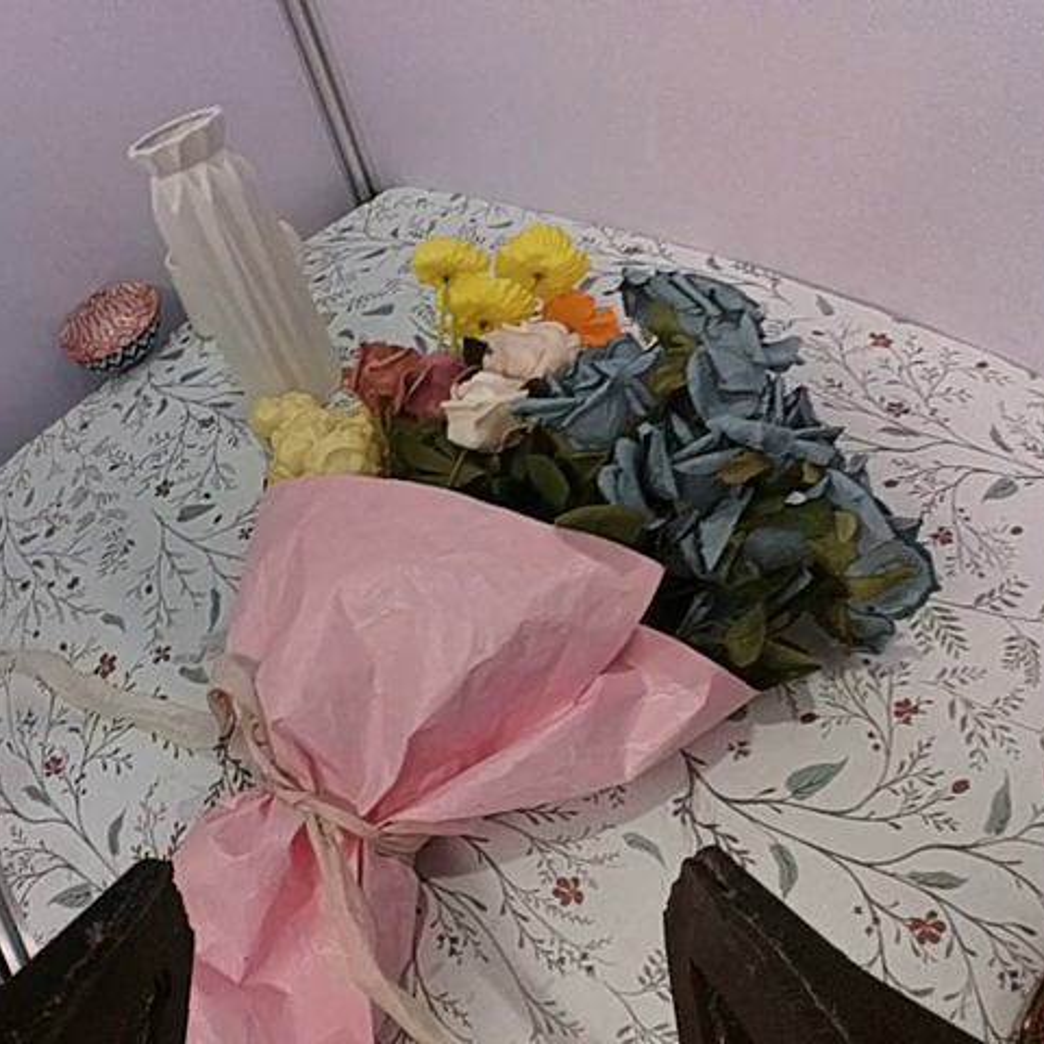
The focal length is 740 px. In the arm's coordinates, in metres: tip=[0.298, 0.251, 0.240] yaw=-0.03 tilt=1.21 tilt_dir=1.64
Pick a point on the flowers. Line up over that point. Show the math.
Flowers: at (590, 392)
Spot straight below the gripper: (577, 1012)
Gap right in the image ≈ 0.050 m
Gap up in the image ≈ 0.236 m
Image right, in the arm's axes = (cos(yaw), sin(yaw)) = (cos(-0.03), sin(-0.03)) = (1.000, -0.030)
Image up, in the arm's axes = (-sin(yaw), cos(yaw)) = (0.030, 1.000)
Move = gap right × image right + gap up × image up = 0.050 × (1.000, -0.030) + 0.236 × (0.030, 1.000) = (0.057, 0.234) m
New position = tip + move = (0.298, 0.251) + (0.057, 0.234) = (0.355, 0.485) m
Length of the move = √(0.057² + 0.234²) = 0.241 m
Lined up to begin with (within 0.02 m)? 0.241 ≥ 0.02, so no
